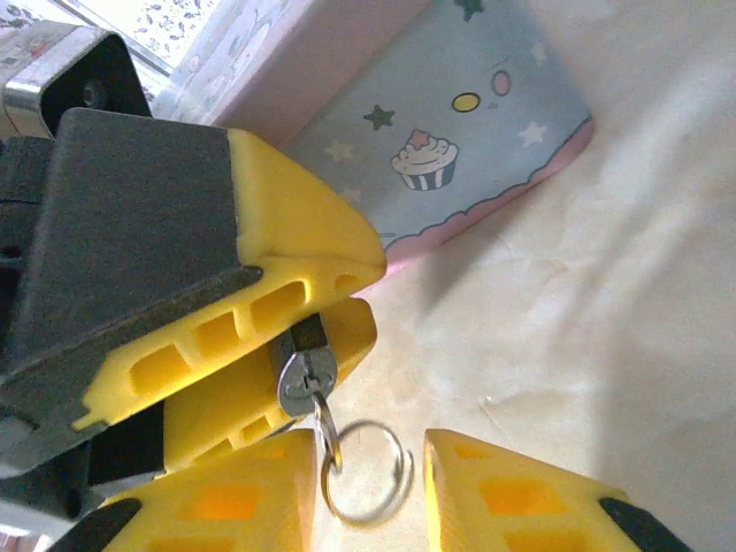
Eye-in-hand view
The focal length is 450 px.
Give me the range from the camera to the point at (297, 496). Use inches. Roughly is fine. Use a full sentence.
The depth of the point at (297, 496) is 3 inches.
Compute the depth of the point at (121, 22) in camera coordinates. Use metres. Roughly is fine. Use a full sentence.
The camera sees the point at (121, 22) at a depth of 0.67 metres.
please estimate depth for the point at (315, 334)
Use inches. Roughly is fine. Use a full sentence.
The range from the camera to the point at (315, 334) is 4 inches.
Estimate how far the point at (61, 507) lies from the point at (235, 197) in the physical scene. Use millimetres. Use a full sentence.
In the real scene, the point at (235, 197) and the point at (61, 507) are separated by 71 millimetres, point to point.
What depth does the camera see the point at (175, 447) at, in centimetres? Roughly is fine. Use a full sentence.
The camera sees the point at (175, 447) at a depth of 10 centimetres.
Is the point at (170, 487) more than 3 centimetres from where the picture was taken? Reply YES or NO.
YES
